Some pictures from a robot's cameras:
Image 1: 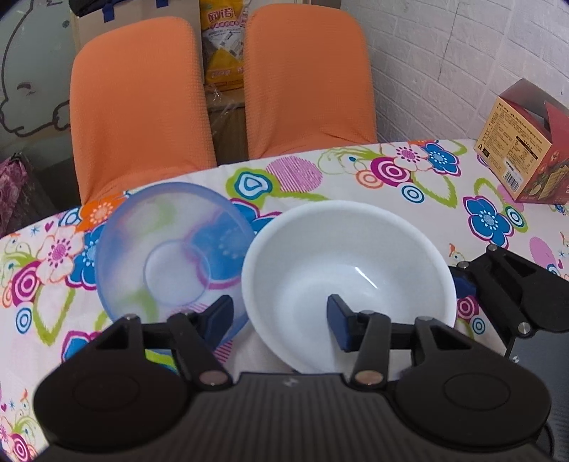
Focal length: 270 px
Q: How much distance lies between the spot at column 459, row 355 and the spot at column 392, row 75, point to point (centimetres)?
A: 92.1
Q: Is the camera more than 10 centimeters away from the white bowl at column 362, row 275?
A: yes
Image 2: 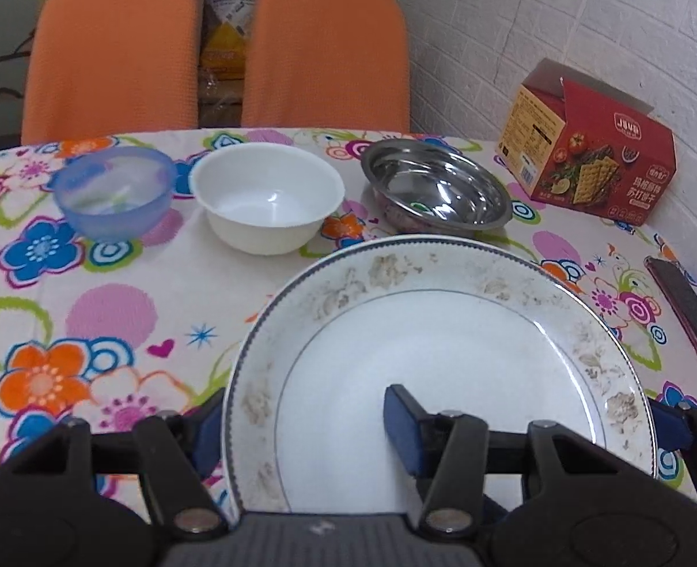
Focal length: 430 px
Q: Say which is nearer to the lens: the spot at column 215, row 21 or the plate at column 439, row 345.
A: plate at column 439, row 345
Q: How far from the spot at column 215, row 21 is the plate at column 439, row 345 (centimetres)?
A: 114.3
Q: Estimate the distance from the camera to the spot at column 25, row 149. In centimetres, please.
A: 35.8
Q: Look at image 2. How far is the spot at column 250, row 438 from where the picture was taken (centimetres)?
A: 12.6
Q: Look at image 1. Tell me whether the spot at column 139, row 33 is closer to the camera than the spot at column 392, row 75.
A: yes
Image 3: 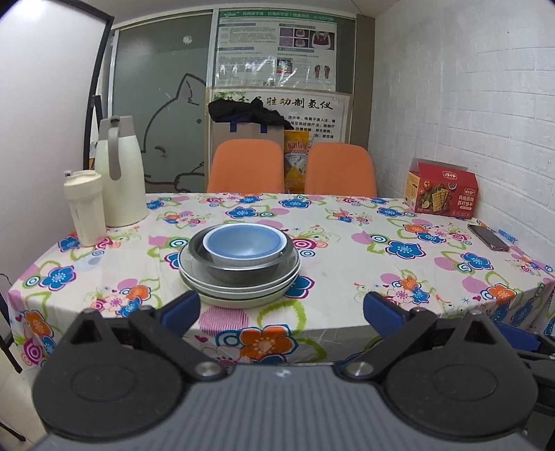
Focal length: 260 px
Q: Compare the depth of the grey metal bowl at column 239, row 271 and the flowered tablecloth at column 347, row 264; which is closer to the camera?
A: grey metal bowl
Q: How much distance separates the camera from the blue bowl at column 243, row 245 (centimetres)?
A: 39.0
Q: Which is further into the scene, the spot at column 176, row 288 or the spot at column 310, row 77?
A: spot at column 310, row 77
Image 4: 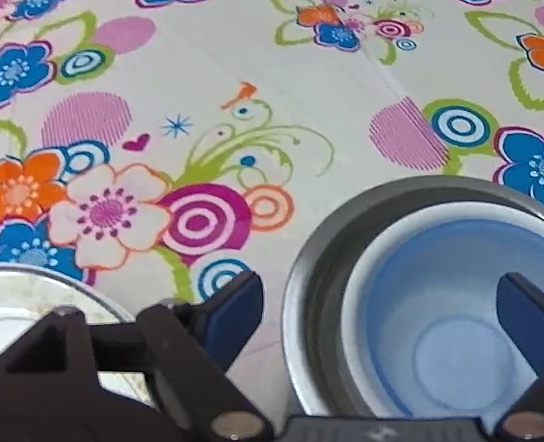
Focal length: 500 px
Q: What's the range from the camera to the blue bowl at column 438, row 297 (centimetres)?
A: 21.9
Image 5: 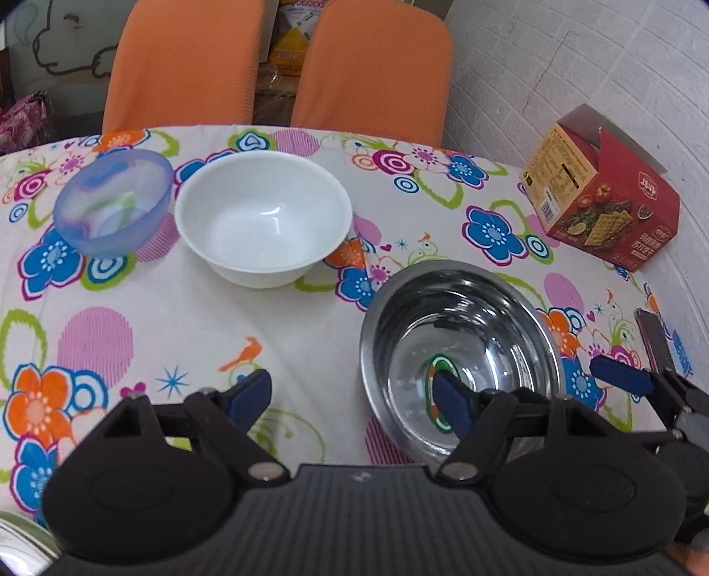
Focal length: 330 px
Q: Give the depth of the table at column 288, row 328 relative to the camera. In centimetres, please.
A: 20.7
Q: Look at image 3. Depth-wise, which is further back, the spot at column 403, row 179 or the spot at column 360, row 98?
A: spot at column 360, row 98
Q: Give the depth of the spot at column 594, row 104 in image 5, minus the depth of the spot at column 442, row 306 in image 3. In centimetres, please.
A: 13.4
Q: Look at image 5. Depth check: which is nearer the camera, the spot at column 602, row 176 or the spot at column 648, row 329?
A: spot at column 602, row 176
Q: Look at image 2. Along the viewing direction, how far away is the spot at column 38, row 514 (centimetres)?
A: 4.9
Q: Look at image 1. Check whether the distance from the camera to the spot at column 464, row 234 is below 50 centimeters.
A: yes
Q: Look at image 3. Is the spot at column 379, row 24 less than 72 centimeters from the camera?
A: no
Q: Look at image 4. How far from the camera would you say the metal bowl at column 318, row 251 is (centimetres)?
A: 19.7
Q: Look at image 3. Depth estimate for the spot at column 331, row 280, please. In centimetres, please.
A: 38.6
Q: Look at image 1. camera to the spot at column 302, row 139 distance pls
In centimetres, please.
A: 70.0
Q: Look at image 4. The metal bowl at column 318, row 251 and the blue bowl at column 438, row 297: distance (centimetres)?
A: 6.6
